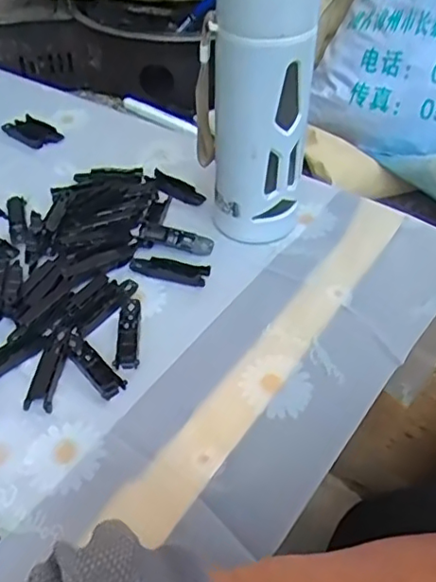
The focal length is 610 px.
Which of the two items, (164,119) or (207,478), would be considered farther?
(164,119)

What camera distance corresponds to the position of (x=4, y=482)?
36.1 centimetres

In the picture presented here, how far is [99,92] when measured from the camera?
90.4 cm

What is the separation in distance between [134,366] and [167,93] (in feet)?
1.760

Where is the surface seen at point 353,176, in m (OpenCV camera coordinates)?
(0.161, -0.136, 0.729)

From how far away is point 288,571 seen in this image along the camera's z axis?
0.277 meters

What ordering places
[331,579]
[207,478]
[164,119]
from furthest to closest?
[164,119] > [207,478] > [331,579]

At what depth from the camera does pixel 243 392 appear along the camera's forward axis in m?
0.403

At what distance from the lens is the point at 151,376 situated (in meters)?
0.411

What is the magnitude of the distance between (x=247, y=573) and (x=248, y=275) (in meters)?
0.258

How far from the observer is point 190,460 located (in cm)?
37.3

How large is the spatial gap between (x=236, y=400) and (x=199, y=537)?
0.295ft

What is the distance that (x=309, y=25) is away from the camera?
1.305ft

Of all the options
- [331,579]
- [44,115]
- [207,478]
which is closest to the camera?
[331,579]

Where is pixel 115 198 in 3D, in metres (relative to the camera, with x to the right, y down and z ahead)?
(-0.090, -0.082, 0.533)

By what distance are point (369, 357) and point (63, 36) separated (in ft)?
2.180

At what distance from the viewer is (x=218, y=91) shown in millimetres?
440

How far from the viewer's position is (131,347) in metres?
0.427

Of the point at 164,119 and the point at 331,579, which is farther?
the point at 164,119

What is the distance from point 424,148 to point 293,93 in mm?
334

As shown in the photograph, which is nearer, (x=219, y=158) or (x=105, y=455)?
(x=105, y=455)

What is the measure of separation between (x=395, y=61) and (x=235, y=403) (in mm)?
467

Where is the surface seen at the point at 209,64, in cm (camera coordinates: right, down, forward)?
(-0.6, -16.4, 43.9)
